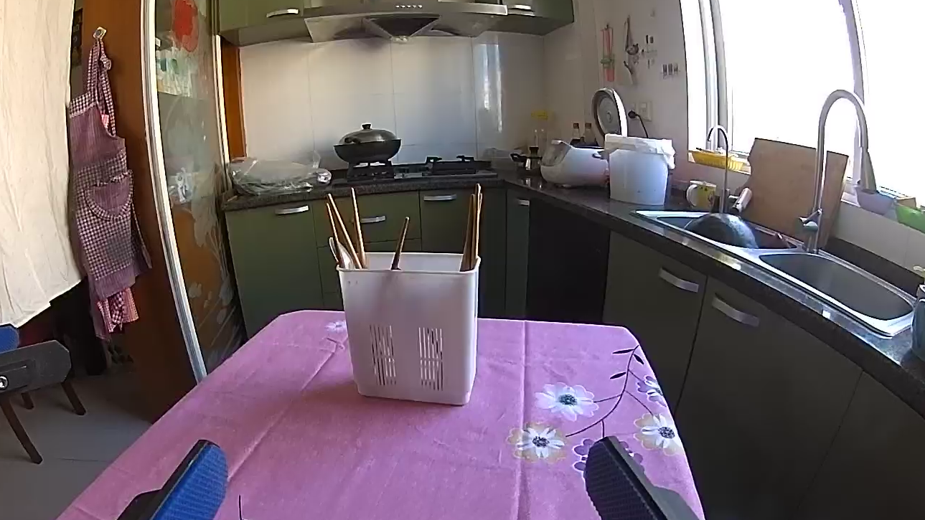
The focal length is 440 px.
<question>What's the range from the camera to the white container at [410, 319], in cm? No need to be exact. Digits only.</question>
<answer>45</answer>
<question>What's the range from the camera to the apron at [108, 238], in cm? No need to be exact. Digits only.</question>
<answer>119</answer>
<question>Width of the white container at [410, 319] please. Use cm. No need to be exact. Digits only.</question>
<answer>14</answer>
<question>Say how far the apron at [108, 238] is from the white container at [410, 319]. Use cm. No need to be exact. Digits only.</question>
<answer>124</answer>
